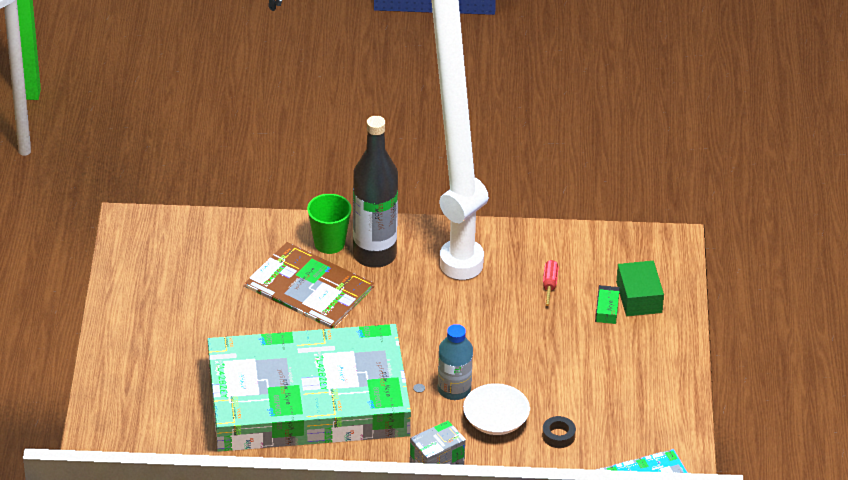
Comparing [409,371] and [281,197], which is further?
[281,197]

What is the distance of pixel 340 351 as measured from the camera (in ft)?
16.366

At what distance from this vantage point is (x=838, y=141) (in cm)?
674.4

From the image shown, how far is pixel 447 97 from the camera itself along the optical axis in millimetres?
4967

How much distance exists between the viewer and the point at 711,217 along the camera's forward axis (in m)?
6.554

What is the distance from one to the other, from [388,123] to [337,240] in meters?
1.564

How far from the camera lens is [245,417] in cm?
487.5

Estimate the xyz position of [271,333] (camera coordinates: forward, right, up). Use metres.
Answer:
(5.016, -0.253, -0.155)

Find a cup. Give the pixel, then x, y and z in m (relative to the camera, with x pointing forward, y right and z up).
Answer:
(329, 222), at (5.181, -0.162, 0.030)

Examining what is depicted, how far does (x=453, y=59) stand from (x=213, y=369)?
0.642 meters

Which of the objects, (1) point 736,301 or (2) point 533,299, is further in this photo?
(1) point 736,301

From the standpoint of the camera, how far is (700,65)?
6.929 meters

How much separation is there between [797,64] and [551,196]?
74.1 cm

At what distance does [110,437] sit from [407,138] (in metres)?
1.947

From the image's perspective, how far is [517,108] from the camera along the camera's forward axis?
6807mm

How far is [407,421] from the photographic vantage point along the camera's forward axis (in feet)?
16.096

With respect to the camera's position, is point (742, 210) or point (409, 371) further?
point (742, 210)

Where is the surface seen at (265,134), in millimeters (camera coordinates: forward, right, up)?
(6727, -353, 235)
